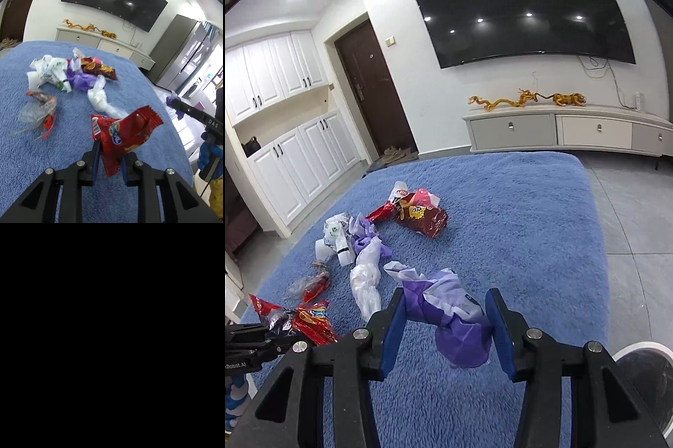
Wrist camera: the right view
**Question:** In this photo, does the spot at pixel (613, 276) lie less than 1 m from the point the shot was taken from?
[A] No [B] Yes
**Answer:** B

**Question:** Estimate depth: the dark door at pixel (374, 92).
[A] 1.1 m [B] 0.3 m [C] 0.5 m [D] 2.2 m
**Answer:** D

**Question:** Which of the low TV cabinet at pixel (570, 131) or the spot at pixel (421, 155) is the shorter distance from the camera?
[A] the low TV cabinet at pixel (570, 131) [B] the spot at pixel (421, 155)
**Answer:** A

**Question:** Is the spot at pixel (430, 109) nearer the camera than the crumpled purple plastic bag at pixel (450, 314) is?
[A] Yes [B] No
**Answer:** B

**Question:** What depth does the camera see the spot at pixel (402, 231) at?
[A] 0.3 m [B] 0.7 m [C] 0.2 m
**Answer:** A

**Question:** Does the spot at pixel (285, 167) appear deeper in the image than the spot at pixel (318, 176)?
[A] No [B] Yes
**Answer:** A

